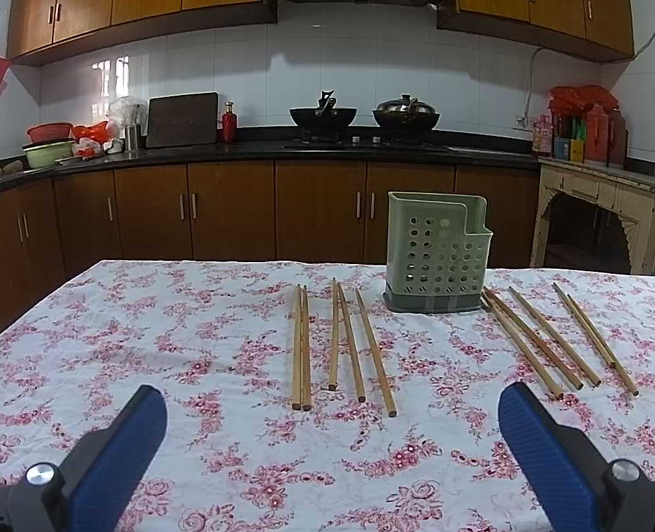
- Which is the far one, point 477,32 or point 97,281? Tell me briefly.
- Point 477,32.
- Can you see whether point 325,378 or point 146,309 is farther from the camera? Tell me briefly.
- Point 146,309.
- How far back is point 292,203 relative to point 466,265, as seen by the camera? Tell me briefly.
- About 1.173 metres further away.
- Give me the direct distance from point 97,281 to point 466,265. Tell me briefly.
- Straight line: 0.559 metres.
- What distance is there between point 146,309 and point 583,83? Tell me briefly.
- Close to 2.624 metres.
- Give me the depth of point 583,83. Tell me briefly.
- 1.932 metres from the camera.
